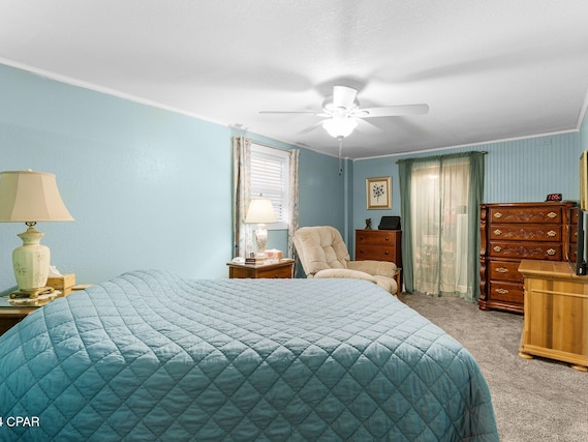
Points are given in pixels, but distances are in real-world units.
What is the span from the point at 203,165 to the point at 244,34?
1.92 metres

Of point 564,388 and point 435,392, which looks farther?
point 564,388

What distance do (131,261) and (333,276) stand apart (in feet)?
7.01

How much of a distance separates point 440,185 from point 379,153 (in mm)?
1173

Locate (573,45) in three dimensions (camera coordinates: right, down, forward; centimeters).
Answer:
(186, -117, 217)

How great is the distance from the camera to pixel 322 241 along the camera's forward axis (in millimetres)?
4572

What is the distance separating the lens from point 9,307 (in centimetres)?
207

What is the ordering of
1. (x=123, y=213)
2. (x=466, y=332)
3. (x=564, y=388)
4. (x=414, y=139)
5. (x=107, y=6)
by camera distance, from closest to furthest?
(x=107, y=6), (x=564, y=388), (x=123, y=213), (x=466, y=332), (x=414, y=139)

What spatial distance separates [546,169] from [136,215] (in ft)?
17.3

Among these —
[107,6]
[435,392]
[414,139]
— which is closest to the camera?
[435,392]

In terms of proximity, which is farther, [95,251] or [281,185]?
[281,185]

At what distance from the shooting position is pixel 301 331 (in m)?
1.35

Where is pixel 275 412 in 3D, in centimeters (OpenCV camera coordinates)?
(-6, 64, 110)

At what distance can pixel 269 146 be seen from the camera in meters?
4.60

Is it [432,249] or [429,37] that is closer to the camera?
[429,37]

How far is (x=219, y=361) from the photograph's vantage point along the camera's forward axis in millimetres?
1161

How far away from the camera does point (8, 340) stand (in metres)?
1.34

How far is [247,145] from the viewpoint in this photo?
4.21 m

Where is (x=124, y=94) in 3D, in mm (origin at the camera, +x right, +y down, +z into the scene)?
(-1578, -1174, 3052)

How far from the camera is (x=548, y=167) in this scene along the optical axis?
14.9ft

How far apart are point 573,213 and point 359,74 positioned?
3316 millimetres

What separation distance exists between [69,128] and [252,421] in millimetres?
2779

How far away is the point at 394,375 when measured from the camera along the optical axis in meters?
1.19
